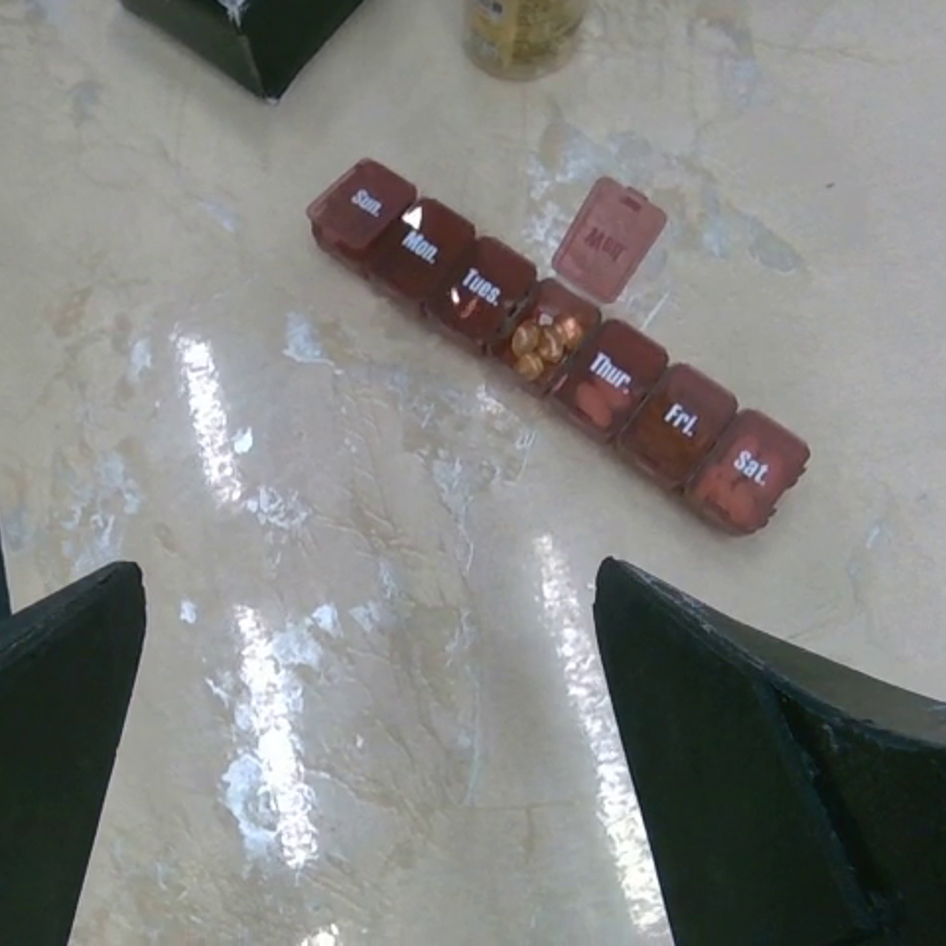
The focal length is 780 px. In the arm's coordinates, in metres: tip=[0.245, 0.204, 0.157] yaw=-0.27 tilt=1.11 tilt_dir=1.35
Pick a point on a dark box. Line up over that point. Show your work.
Dark box: pixel (261, 40)
Where the gripper would land: (408, 623)
Offset right in the picture ≈ -0.054 m
Offset up in the picture ≈ 0.227 m
Picture right, in the arm's axes = (cos(yaw), sin(yaw)) = (cos(-0.27), sin(-0.27)) = (0.964, -0.267)
Picture up, in the arm's axes = (-sin(yaw), cos(yaw)) = (0.267, 0.964)
Move = offset right · picture right + offset up · picture up = -0.054 · (0.964, -0.267) + 0.227 · (0.267, 0.964) = (0.009, 0.233) m
Goal = tip + move = (0.245, 0.204) + (0.009, 0.233) = (0.254, 0.437) m
Distance to move = √(0.009² + 0.233²) = 0.233 m
Lined up before moving (within 0.02 m)? 0.233 ≥ 0.02, so no
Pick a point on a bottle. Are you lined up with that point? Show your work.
Bottle: pixel (519, 38)
Where the gripper would land: (408, 623)
Offset right in the picture ≈ 0.048 m
Offset up in the picture ≈ 0.226 m
Picture right, in the arm's axes = (cos(yaw), sin(yaw)) = (cos(-0.27), sin(-0.27)) = (0.964, -0.267)
Picture up, in the arm's axes = (-sin(yaw), cos(yaw)) = (0.267, 0.964)
Move = offset right · picture right + offset up · picture up = 0.048 · (0.964, -0.267) + 0.226 · (0.267, 0.964) = (0.107, 0.205) m
Goal = tip + move = (0.245, 0.204) + (0.107, 0.205) = (0.352, 0.409) m
Distance to move = √(0.107² + 0.205²) = 0.231 m
Lined up (within 0.02 m)? 0.231 ≥ 0.02, so no
